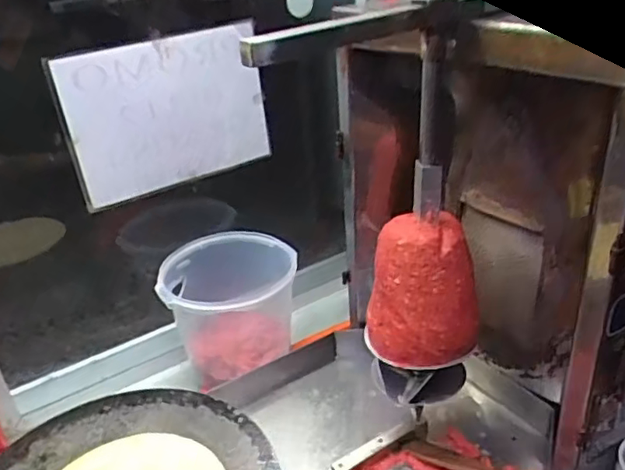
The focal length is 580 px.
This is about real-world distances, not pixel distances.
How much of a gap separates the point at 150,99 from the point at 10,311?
53.4cm

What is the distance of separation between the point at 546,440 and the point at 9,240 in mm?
953

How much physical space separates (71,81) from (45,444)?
453mm

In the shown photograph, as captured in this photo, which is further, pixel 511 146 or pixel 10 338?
pixel 10 338

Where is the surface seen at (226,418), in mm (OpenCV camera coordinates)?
(-99, 210, 662)

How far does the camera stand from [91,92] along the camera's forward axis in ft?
2.539

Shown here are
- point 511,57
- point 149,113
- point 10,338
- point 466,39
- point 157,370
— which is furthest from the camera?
point 10,338

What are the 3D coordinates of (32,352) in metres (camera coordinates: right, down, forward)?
(-0.539, 0.227, 1.111)

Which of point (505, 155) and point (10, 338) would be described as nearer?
point (505, 155)

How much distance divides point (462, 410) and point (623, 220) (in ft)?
1.379

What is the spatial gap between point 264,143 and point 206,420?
446mm

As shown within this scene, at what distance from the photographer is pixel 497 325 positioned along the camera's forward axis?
751 millimetres

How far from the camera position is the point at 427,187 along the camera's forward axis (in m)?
0.594

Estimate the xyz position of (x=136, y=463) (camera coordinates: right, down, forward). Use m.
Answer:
(-0.193, 0.249, 0.631)

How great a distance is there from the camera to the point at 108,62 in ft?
2.513

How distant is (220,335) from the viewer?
893 mm

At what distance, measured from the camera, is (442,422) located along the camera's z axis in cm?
81.1

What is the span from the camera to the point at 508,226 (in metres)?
0.674

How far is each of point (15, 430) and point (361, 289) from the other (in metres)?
0.583

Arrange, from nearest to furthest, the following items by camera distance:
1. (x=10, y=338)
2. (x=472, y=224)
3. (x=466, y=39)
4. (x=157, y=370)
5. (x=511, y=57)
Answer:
(x=511, y=57) < (x=466, y=39) < (x=472, y=224) < (x=157, y=370) < (x=10, y=338)

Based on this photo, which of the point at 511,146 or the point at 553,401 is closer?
the point at 511,146

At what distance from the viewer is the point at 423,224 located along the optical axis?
613 mm

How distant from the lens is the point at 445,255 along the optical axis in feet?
1.987
